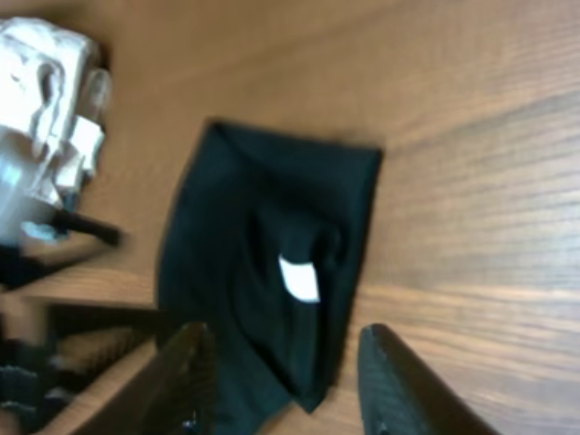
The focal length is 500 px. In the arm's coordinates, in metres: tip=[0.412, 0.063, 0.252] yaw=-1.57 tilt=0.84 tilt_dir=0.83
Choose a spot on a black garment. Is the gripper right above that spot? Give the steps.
Black garment: at (277, 191)
Spot straight below the gripper: (561, 259)
Error right in the image ≈ -0.206 m
Error up in the image ≈ 0.045 m
Image right, in the arm's axes = (cos(yaw), sin(yaw)) = (cos(-1.57), sin(-1.57)) = (0.001, -1.000)
Image up, in the arm's axes = (-sin(yaw), cos(yaw)) = (1.000, 0.001)
Move = error right * image right + error up * image up = -0.206 * (0.001, -1.000) + 0.045 * (1.000, 0.001) = (0.045, 0.206) m
Goal = tip + move = (0.412, 0.063) + (0.045, 0.206) = (0.457, 0.269) m
Distance to move = sqrt(0.045^2 + 0.206^2) = 0.211 m
Lined up (within 0.02 m)? 0.211 >= 0.02, so no
